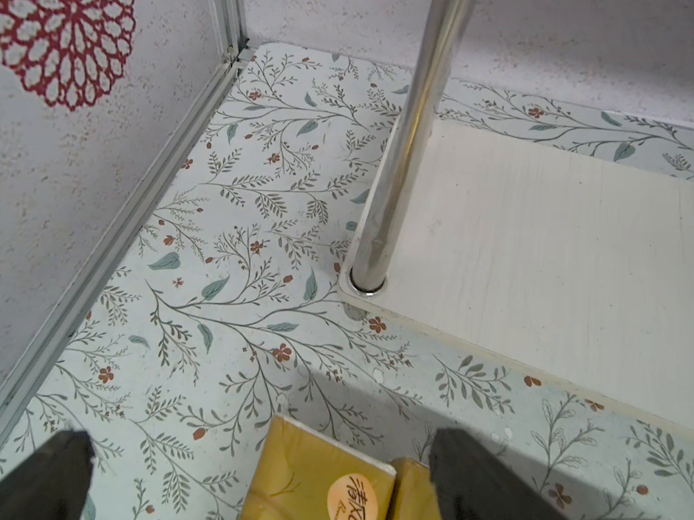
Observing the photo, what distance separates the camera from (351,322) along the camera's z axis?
0.360m

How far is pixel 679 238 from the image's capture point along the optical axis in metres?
0.348

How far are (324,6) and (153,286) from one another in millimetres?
411

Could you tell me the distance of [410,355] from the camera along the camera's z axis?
35.3 centimetres

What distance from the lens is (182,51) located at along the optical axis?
1.515 feet

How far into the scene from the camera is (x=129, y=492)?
281mm

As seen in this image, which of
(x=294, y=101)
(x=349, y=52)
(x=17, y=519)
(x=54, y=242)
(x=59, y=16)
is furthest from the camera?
(x=349, y=52)

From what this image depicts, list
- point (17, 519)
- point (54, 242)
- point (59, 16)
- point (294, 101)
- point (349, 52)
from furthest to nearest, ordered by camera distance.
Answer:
point (349, 52) → point (294, 101) → point (54, 242) → point (59, 16) → point (17, 519)

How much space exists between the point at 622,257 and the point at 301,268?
0.253 m

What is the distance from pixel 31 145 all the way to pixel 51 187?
0.046 m

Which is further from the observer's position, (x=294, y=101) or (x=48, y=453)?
(x=294, y=101)

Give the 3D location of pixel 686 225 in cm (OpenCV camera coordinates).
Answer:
(25.4, -2.7, 35.3)

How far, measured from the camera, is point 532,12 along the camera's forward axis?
46.2 centimetres

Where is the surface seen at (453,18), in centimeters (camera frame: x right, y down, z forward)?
(3.6, -8.1, 14.1)

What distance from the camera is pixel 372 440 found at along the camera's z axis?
0.321m

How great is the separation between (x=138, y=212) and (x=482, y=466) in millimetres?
428

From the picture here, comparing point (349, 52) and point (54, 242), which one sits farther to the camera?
point (349, 52)

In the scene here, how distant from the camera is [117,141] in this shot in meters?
0.392

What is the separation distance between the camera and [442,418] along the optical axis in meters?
0.335

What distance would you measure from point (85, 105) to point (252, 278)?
239mm

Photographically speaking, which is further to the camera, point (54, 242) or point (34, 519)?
point (54, 242)

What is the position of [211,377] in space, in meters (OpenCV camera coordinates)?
(-0.122, 0.097, 0.325)

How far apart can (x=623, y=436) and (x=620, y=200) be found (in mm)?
172
